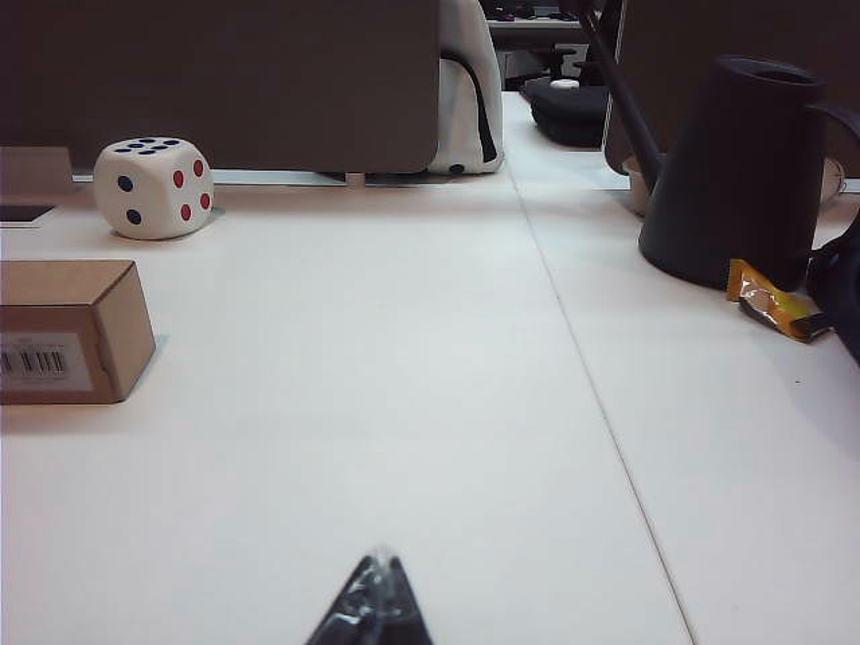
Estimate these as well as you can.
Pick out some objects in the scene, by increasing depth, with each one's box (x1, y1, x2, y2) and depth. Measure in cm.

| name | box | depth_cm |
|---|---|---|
| brown cardboard box | [0, 261, 155, 404] | 34.7 |
| gold candy wrapper | [727, 259, 832, 343] | 46.4 |
| black watering can | [574, 0, 860, 290] | 48.9 |
| white dice | [94, 137, 214, 239] | 56.5 |
| white backpack | [427, 0, 504, 175] | 74.2 |
| black bag | [521, 78, 609, 148] | 91.4 |

